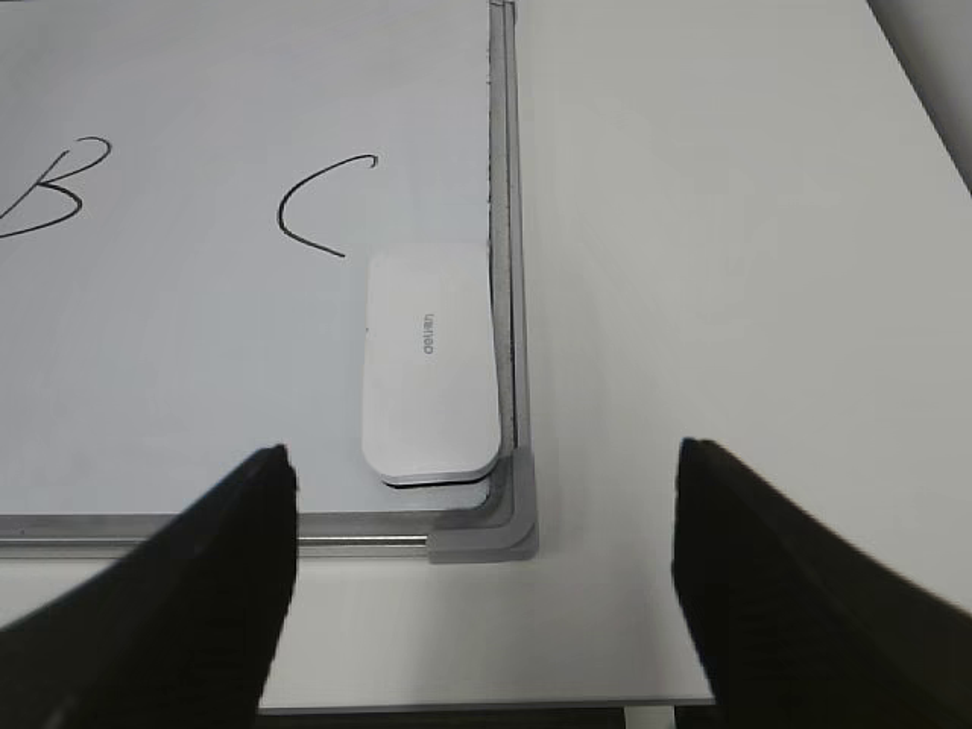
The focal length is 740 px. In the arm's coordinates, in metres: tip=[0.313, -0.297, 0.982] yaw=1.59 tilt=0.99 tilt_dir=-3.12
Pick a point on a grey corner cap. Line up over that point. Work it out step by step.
Grey corner cap: pixel (508, 538)
Going straight down, the gripper lands at: (477, 682)
Gap right in the picture: about 0.014 m
Gap up in the picture: about 0.054 m
Picture right, in the arm's axes = (cos(yaw), sin(yaw)) = (cos(1.59), sin(1.59)) = (-0.019, 1.000)
Picture up, in the arm's axes = (-sin(yaw), cos(yaw)) = (-1.000, -0.019)
Move = gap right * picture right + gap up * picture up = 0.014 * (-0.019, 1.000) + 0.054 * (-1.000, -0.019) = (-0.054, 0.013) m
Target = tip + move = (0.313, -0.297) + (-0.054, 0.013) = (0.259, -0.284) m
Distance to move = sqrt((-0.054)^2 + 0.013^2) = 0.056 m
Already lined up (within 0.02 m)? 0.056 >= 0.02, so no
